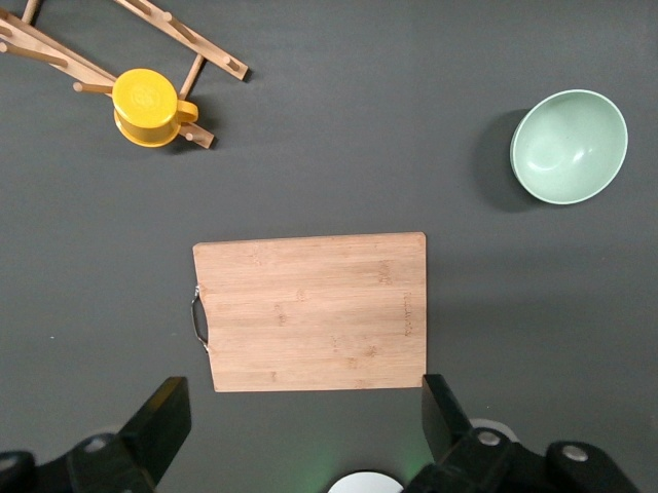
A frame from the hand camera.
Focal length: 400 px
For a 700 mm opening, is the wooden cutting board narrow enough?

Yep.

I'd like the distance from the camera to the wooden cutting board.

Roughly 590 mm.

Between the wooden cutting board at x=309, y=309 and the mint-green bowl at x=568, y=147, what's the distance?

Roughly 415 mm.

